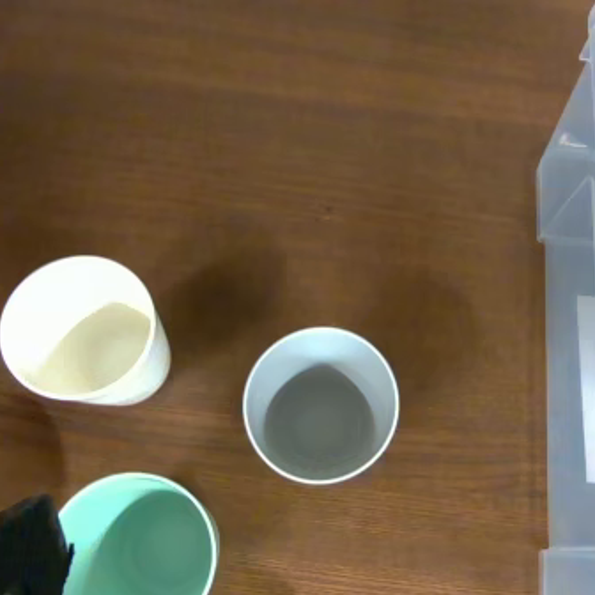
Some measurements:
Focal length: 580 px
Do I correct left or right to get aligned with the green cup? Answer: Left.
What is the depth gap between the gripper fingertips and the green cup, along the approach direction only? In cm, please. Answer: Around 17.5 cm.
